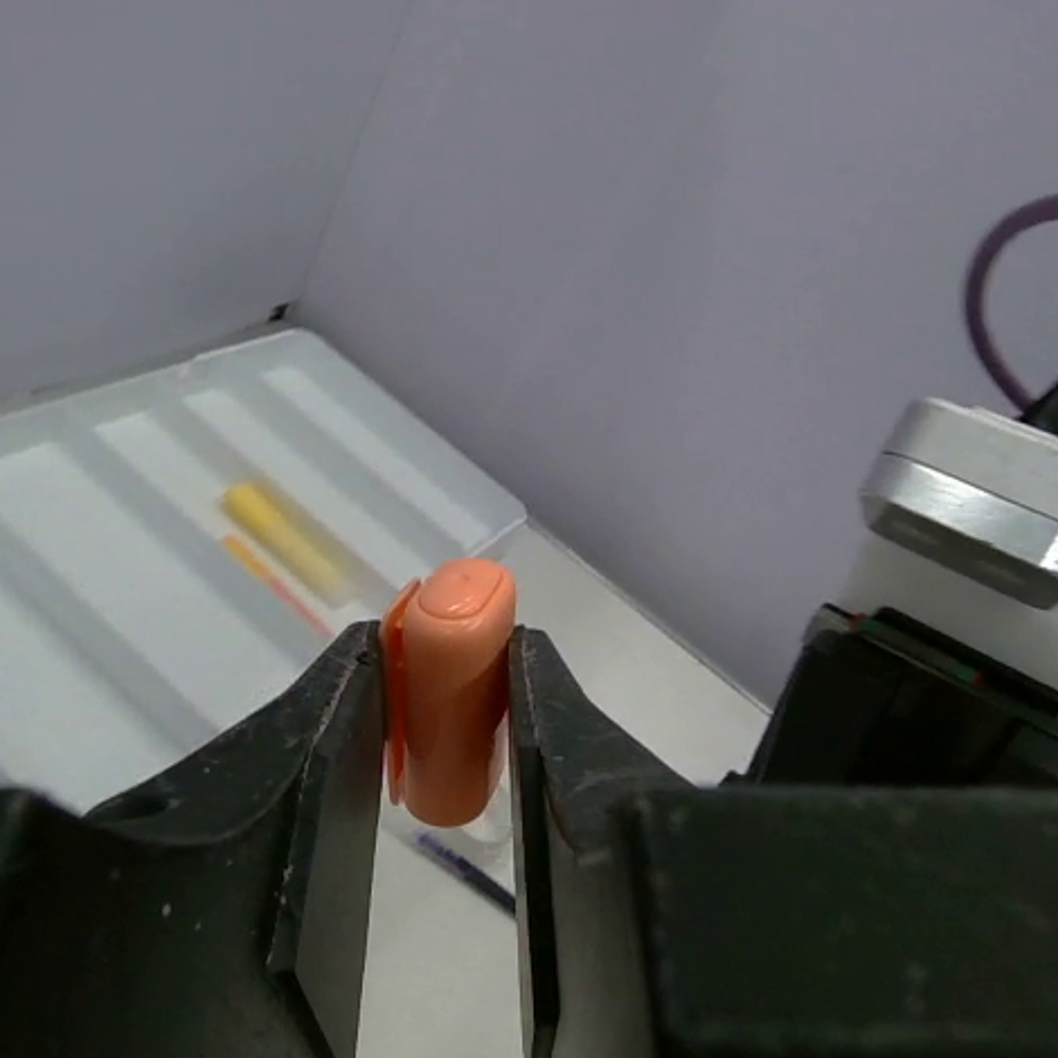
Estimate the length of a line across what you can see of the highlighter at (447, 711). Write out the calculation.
Real size ≈ 4.4 cm
Endpoints: (447, 563), (447, 827)
Size in pixels = 827 - 563 = 264 px
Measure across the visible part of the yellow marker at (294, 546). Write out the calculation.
Real size ≈ 11.1 cm
Endpoints: (229, 488), (343, 591)
Size in pixels = sqrt((343 - 229)^2 + (591 - 488)^2) = 154 px
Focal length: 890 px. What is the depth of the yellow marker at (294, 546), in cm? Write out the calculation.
Depth = focal length * real size / size in pixels = 890 * 11.1 / 154 = 64.1 cm
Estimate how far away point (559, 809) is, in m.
0.075
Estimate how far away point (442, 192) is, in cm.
79.1
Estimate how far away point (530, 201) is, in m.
0.757
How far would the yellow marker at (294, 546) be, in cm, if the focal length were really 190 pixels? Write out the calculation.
Depth = focal length * real size / size in pixels = 190 * 11.1 / 154 = 13.7 cm
